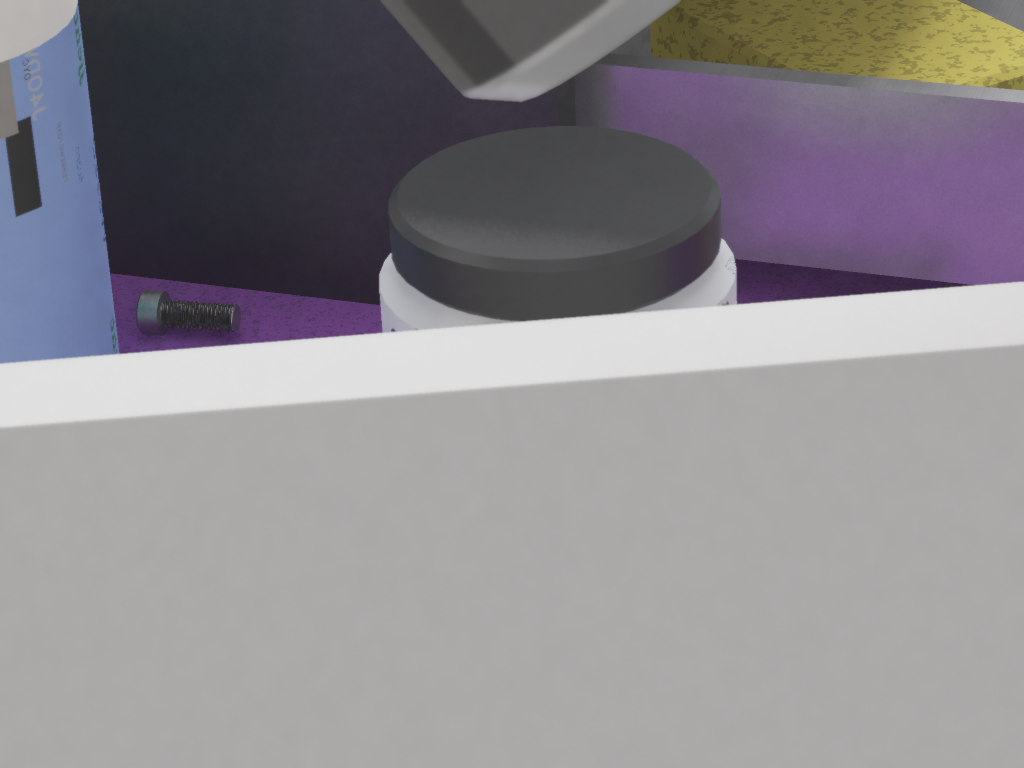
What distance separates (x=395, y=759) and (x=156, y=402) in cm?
7.1

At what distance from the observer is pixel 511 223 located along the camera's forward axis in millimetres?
689

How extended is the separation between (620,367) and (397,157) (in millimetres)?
411

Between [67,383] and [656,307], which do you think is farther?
[656,307]

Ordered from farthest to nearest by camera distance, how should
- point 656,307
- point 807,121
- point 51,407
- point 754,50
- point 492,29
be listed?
point 754,50 > point 807,121 > point 656,307 > point 51,407 > point 492,29

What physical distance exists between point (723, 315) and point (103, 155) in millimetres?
452

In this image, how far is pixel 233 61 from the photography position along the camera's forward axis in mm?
879

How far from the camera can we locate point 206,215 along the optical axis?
2.971 feet

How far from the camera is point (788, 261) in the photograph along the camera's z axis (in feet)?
2.880

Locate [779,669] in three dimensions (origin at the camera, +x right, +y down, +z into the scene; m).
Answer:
(0.042, 0.044, 0.495)

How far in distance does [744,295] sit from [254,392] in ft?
1.439

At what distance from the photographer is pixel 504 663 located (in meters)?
0.491

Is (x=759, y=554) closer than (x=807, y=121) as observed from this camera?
Yes

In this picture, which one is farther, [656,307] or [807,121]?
[807,121]

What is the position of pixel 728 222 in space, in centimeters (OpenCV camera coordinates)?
(6.0, -4.4, 87.8)

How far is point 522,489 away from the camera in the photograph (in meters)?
0.476

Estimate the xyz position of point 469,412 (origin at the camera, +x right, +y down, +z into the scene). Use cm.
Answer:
(-0.6, 0.4, 46.9)

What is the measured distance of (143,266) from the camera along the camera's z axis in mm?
921

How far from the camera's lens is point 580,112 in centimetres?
87.7

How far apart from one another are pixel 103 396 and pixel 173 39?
424mm

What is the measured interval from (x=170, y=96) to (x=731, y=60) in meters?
0.162

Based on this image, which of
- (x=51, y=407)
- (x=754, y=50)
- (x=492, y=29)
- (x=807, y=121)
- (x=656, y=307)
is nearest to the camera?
(x=492, y=29)

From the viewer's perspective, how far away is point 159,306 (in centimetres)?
88.4
